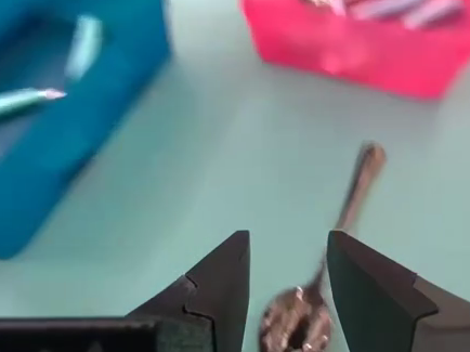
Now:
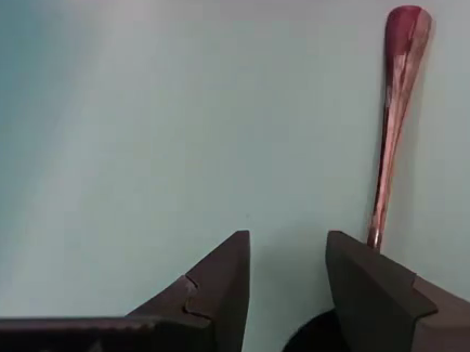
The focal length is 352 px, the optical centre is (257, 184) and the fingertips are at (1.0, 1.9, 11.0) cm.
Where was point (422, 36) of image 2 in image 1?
[378, 164]
